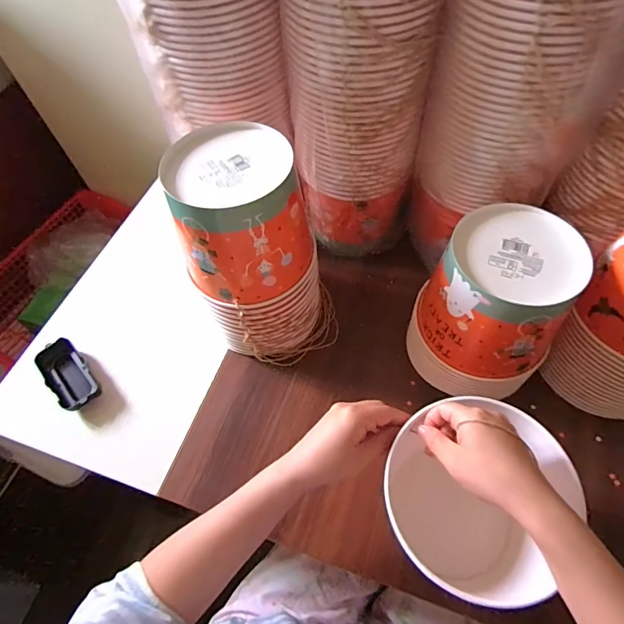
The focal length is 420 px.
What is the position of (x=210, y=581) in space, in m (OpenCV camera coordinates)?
(-0.092, 0.244, 0.375)

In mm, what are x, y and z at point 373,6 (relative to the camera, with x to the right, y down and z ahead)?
(54, -271, 368)

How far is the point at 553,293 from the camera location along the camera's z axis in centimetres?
38.9

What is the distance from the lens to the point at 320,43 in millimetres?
402

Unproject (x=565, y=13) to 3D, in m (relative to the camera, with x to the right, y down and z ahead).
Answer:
(0.202, -0.238, 0.331)

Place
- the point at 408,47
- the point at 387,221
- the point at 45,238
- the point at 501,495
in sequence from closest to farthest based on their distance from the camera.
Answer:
1. the point at 501,495
2. the point at 408,47
3. the point at 387,221
4. the point at 45,238

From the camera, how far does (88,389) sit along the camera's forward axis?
1.843 ft

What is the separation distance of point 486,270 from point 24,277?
1.08 metres

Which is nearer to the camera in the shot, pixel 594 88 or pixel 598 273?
pixel 594 88

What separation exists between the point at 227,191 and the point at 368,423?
0.26 m

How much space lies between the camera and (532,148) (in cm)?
43.0

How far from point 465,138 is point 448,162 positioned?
37mm

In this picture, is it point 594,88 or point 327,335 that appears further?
point 327,335

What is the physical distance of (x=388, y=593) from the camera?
0.57m

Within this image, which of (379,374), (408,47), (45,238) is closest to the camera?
(408,47)

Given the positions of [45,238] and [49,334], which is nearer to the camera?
[49,334]

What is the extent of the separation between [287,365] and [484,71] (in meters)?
0.40

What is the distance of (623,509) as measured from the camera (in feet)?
1.54

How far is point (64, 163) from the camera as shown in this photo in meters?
1.10

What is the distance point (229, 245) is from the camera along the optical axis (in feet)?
1.33

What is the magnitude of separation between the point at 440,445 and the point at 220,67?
44.8 centimetres

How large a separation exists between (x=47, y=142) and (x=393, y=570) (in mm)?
1198

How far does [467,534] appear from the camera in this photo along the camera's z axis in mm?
460
